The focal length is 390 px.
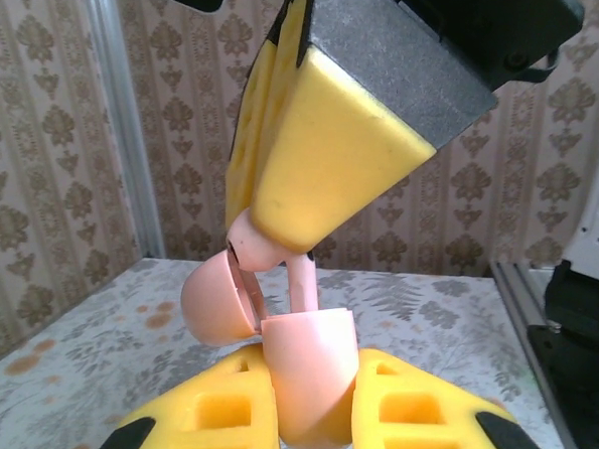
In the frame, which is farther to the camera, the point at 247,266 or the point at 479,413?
the point at 247,266

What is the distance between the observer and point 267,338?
8.0 cm

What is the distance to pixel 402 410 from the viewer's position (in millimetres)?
70

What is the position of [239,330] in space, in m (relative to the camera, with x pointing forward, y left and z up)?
(0.084, 0.013, -0.023)

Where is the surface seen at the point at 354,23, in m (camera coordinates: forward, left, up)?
(0.083, -0.012, 0.043)

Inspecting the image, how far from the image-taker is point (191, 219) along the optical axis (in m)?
0.872

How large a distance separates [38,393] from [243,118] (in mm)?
535

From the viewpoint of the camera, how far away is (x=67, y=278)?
710mm

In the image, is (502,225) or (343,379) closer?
(343,379)

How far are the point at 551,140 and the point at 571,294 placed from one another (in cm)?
35.1

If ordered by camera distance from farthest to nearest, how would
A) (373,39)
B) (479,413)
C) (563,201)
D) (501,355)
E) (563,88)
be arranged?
(563,201), (563,88), (501,355), (373,39), (479,413)

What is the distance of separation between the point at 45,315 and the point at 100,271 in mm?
138

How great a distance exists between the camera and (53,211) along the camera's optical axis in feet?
2.226

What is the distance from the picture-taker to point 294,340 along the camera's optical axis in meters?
0.076

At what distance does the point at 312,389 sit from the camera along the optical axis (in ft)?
0.243

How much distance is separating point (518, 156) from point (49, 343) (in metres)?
0.804

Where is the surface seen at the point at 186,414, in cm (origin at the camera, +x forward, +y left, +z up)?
(6.4, 1.8, -3.1)

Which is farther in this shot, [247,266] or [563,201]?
[563,201]

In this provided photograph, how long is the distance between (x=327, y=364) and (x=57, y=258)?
0.748m

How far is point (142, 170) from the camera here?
0.843 metres

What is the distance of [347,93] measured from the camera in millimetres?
76

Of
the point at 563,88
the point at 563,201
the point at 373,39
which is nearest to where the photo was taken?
the point at 373,39
